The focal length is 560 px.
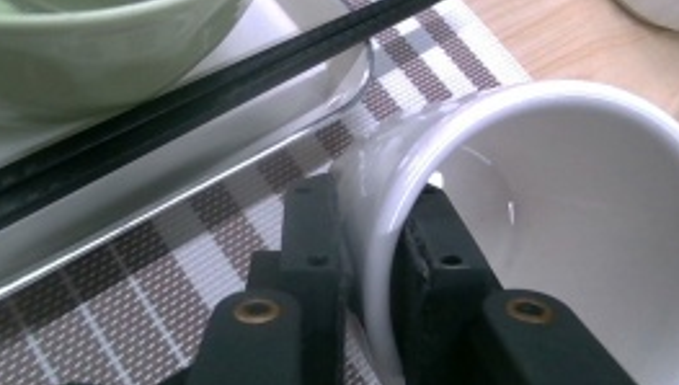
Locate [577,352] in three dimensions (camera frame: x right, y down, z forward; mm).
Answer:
(27, 18, 64)

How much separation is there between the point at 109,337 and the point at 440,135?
9.1 cm

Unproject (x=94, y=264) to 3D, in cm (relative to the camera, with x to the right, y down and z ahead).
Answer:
(-6.0, 1.8, 13.5)

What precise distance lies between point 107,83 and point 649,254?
4.68 inches

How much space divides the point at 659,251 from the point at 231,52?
127mm

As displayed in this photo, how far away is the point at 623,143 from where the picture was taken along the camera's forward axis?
110 millimetres

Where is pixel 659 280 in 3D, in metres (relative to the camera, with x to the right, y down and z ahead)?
(0.067, 0.018, 0.121)

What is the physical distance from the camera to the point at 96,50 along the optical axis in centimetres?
9.3

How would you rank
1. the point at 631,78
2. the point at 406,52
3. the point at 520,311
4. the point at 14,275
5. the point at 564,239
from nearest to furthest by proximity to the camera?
the point at 520,311, the point at 14,275, the point at 564,239, the point at 406,52, the point at 631,78

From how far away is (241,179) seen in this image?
159 mm

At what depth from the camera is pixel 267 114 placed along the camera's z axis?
17.0cm

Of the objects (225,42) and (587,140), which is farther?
(225,42)

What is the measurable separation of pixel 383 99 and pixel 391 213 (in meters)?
0.107

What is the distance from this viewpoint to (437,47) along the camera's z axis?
21.0 cm

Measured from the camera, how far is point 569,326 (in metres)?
0.069

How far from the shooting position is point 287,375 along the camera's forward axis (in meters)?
0.060

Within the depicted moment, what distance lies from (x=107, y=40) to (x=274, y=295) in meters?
0.052

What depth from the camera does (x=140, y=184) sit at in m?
0.147

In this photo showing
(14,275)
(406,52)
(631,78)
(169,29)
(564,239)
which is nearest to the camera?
(169,29)

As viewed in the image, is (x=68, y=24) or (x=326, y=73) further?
(x=326, y=73)

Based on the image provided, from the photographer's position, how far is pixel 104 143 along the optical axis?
0.406 ft
